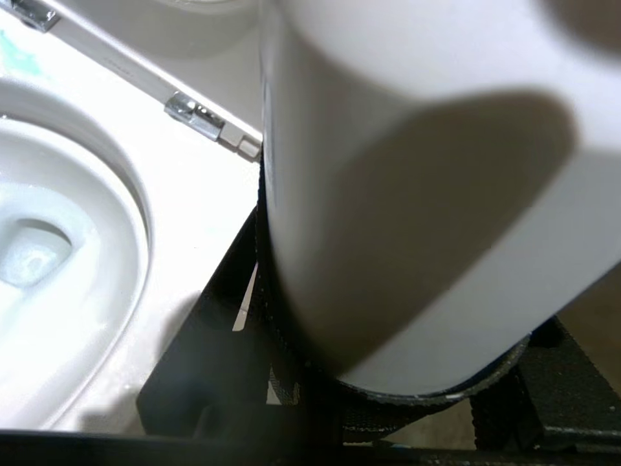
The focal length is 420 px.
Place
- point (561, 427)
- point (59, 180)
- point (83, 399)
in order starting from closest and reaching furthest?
point (561, 427), point (83, 399), point (59, 180)

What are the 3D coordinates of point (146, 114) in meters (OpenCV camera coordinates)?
(-0.155, -0.113, 0.403)

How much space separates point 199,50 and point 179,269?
0.614 ft

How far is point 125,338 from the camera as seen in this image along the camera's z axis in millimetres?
350

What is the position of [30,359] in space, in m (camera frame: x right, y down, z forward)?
(-0.280, 0.127, 0.427)

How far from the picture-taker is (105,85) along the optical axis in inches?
15.55

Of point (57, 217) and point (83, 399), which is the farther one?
point (57, 217)

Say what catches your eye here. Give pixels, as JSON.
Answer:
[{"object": "cleaner", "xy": [429, 195]}]

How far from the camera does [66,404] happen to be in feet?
1.198

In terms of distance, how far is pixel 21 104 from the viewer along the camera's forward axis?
1.292 ft

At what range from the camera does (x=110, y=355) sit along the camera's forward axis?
345 mm

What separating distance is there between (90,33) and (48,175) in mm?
171

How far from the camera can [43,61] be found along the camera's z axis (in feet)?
1.242

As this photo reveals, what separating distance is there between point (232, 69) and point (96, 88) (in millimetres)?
139

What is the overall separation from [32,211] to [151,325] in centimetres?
25.6

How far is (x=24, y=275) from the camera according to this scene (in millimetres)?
492

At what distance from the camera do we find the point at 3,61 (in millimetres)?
366

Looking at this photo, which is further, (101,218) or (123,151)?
(101,218)
